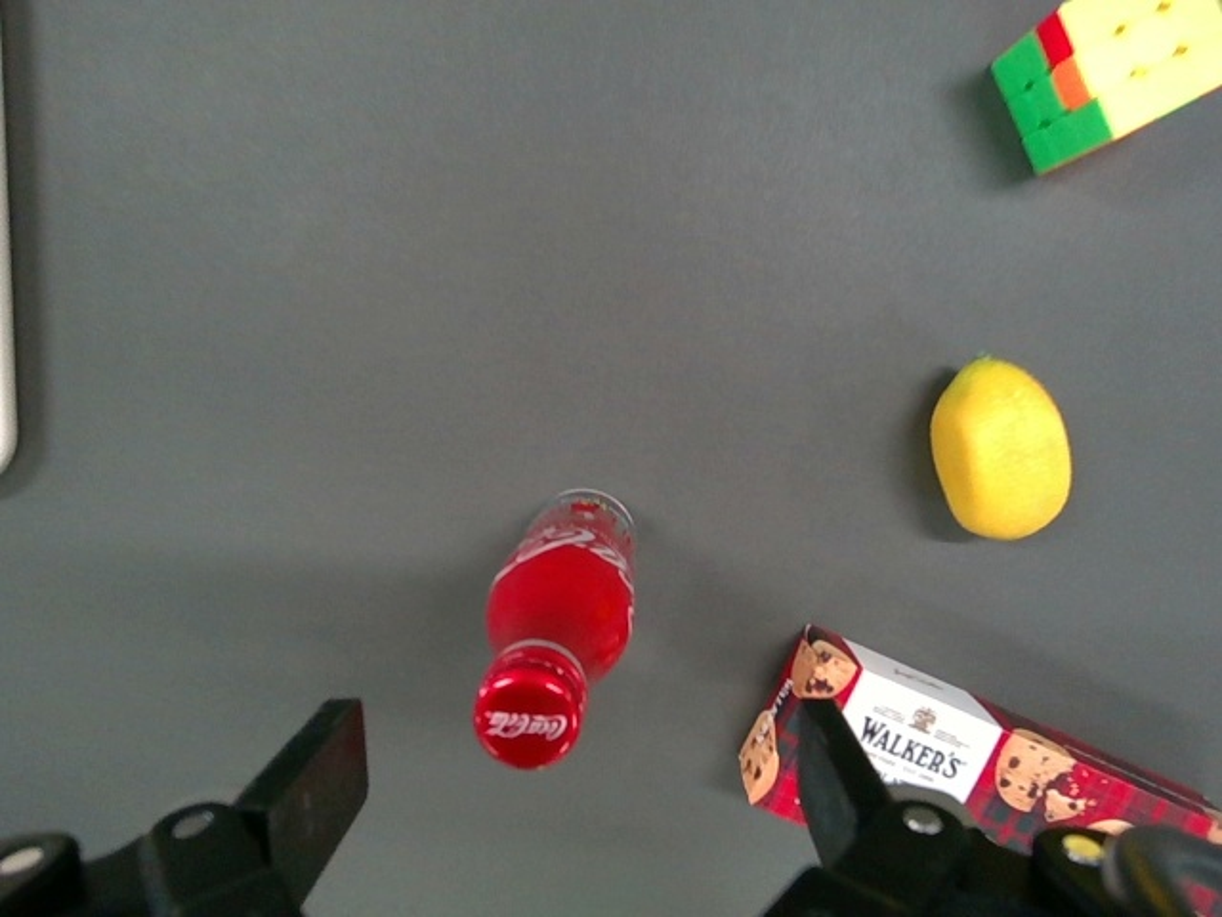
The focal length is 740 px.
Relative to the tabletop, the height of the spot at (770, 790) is 4.0 centimetres.
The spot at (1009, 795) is 4.0 centimetres above the tabletop.
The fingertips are 21.2 centimetres off the tabletop.
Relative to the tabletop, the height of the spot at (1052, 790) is 4.0 centimetres.
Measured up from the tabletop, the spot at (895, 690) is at 3.9 centimetres.
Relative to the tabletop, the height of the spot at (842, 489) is 0.0 centimetres.
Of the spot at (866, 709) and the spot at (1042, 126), the spot at (1042, 126) is lower.
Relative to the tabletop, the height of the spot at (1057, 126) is 2.7 centimetres.
